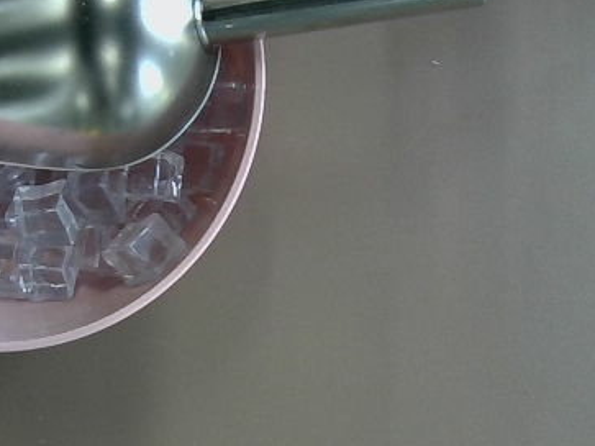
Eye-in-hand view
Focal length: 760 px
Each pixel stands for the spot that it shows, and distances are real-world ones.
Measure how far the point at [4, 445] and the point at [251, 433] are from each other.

0.124 metres

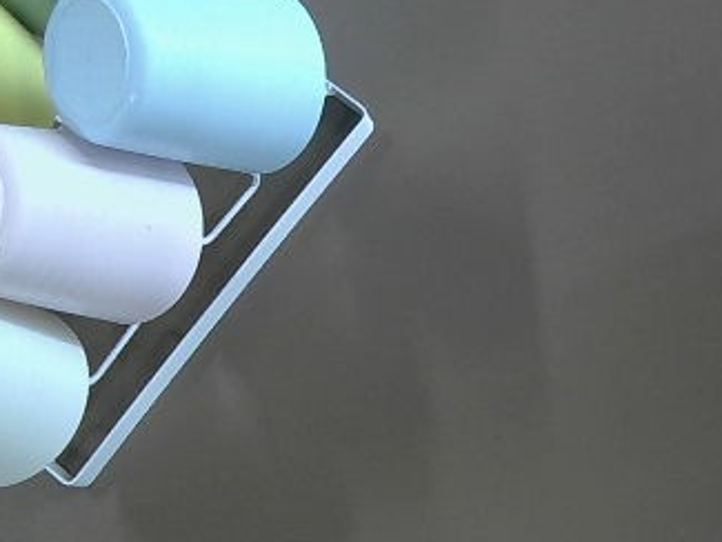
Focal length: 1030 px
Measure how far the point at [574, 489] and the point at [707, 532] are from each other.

0.059 metres

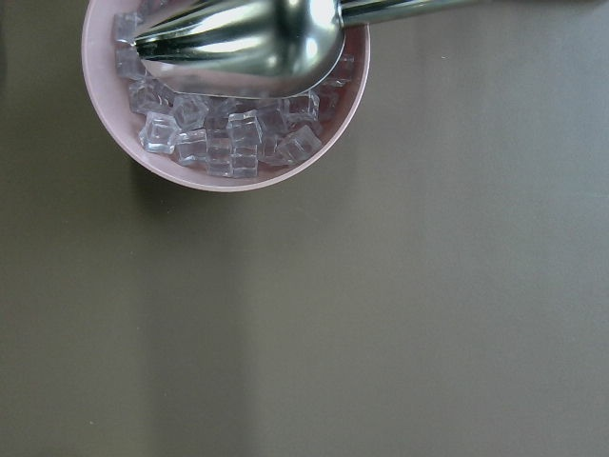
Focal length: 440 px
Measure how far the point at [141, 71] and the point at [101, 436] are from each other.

0.324 metres

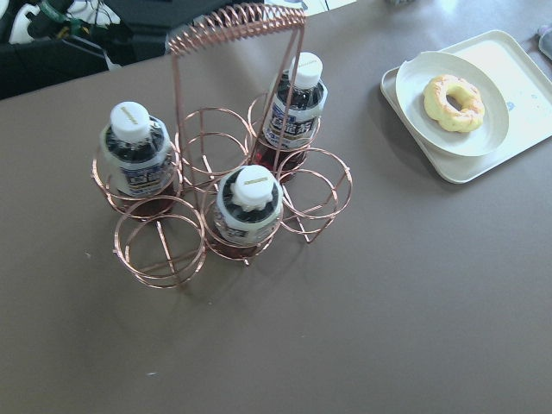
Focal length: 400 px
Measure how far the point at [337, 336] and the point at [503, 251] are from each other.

0.281 metres

